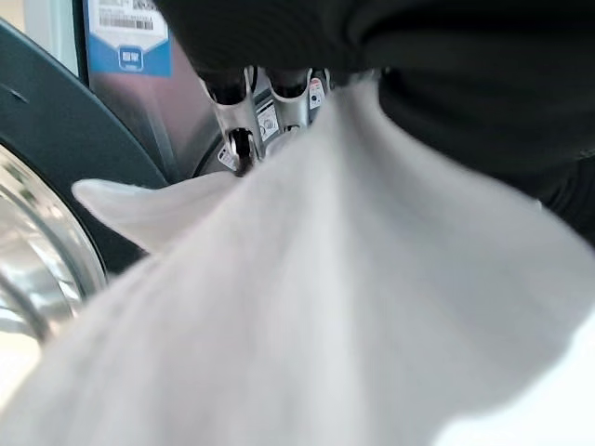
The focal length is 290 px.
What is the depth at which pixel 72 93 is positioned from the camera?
8.53 inches

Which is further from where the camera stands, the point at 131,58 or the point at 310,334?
the point at 131,58

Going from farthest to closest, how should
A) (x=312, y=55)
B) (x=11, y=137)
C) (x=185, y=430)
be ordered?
1. (x=11, y=137)
2. (x=185, y=430)
3. (x=312, y=55)

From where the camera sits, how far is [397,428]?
0.079 meters

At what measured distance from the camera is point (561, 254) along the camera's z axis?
0.083 m

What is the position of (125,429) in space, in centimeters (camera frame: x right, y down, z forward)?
(-5.8, 6.2, 9.5)

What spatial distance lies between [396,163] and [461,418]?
72 millimetres

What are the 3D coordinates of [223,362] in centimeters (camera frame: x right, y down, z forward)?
(-2.6, 4.0, 9.5)

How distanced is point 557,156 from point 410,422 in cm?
7.6

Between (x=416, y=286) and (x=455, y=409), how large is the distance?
0.112 feet

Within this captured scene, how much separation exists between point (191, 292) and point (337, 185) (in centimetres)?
6.4

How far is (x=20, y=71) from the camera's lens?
19.8 centimetres

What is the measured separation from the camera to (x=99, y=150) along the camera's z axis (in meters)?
0.235

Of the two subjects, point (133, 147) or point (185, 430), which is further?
point (133, 147)

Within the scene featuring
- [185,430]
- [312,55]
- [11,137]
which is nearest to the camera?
[312,55]

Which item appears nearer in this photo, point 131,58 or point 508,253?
point 508,253

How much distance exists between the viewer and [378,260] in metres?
0.087

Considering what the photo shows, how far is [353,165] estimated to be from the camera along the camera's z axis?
0.292 feet

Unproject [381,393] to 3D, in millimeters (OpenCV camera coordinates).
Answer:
(21, 42, 80)

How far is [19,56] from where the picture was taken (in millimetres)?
195

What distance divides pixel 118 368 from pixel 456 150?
0.126 metres

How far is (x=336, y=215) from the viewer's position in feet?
0.291

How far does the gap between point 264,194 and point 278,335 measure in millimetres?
48
